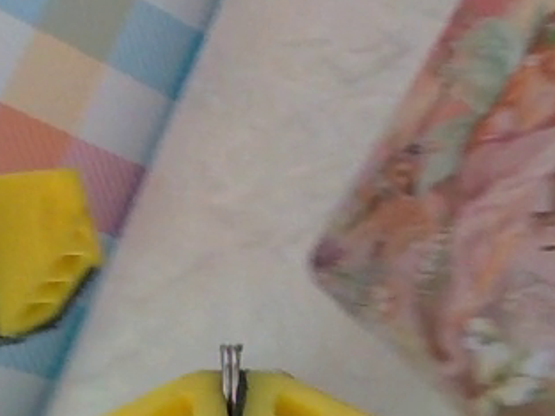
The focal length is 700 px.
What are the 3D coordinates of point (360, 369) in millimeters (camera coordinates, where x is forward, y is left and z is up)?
(421, -48, -93)

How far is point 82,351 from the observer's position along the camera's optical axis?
2.329 feet

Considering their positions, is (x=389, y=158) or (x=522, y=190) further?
(x=389, y=158)

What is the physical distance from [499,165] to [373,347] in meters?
0.169

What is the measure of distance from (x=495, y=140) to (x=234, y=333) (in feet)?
0.948

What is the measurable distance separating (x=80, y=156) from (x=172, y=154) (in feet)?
0.396

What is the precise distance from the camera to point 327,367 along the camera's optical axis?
44.3cm

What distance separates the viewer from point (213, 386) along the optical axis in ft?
0.289

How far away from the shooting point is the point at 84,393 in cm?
67.3

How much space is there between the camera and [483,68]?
1.018 feet

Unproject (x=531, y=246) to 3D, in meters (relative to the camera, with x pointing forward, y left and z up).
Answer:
(0.266, -0.093, -0.014)

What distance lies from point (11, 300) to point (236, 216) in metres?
0.357

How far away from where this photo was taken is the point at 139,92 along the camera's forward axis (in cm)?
78.6

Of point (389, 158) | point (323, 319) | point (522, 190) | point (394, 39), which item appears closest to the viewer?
point (522, 190)

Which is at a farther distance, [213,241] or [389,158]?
[213,241]

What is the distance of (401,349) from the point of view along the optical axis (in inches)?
11.56

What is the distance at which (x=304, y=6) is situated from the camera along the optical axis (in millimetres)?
619

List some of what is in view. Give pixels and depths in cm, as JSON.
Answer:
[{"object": "key", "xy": [234, 377], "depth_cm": 8.8}]
